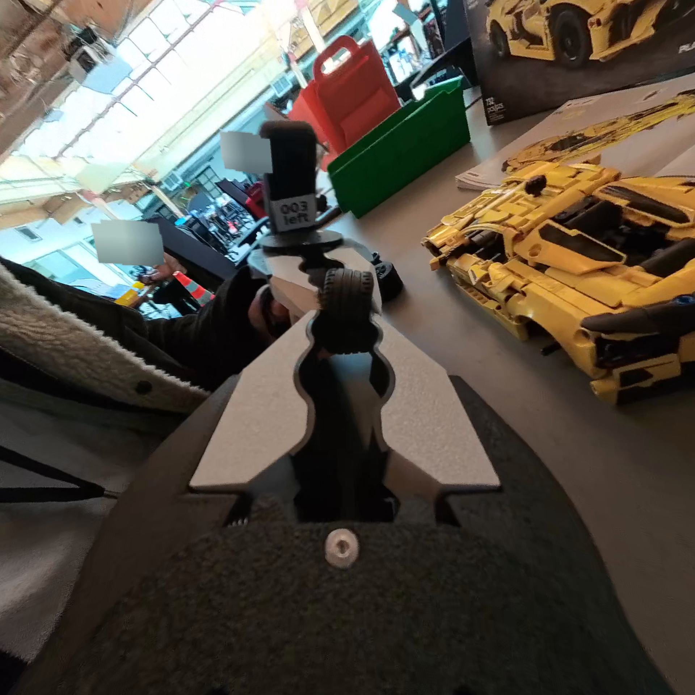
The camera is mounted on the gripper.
Measured from the camera, pixel column 64, row 493 is 22.6 cm away.
The car at column 564, row 270 sits 17.1 cm from the camera.
Between the tyre at column 348, row 291 and pixel column 432, row 127, the one that comes first in depth is the tyre at column 348, row 291.
Pixel column 55, row 597 appears at a camera distance of 20.8 cm.
The direct distance between the tyre at column 348, row 291 and pixel column 260, row 624 works out to 11.4 cm.
Measured from the camera, the closer of pixel column 577, row 65 and pixel column 506, row 230 is pixel column 506, row 230.
